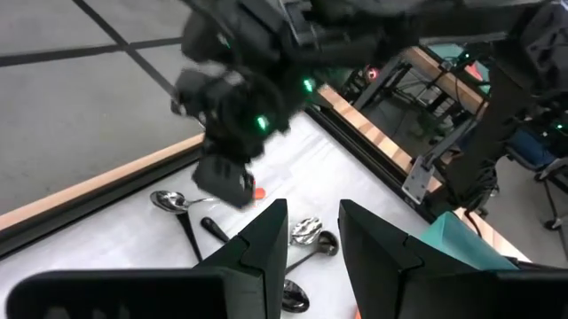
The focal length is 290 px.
I need to know if the point at (443, 129) is closer than 180 cm to the camera. (yes/no) Answer: No.
Compare the depth of the point at (76, 220) and the point at (186, 62). Which is farther? Answer: The point at (186, 62).
How far from the camera would you say the point at (272, 110) is, in centimeters? Answer: 26.8 cm.
The point at (500, 190) or the point at (214, 149): which one is farther away from the camera? Answer: The point at (500, 190).
